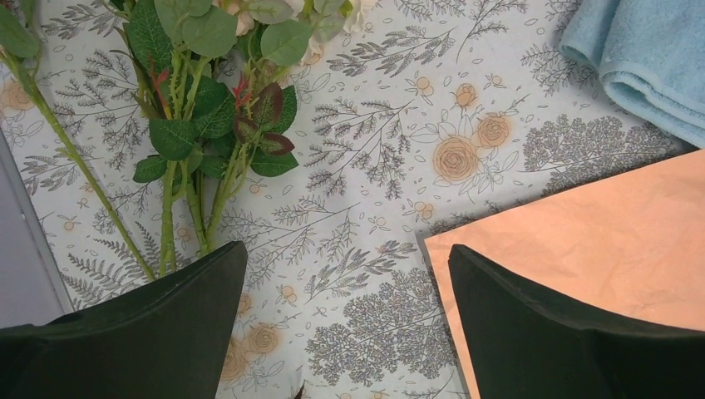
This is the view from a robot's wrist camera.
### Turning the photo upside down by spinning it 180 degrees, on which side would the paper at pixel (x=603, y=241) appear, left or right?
left

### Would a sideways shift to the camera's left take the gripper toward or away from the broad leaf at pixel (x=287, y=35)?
toward

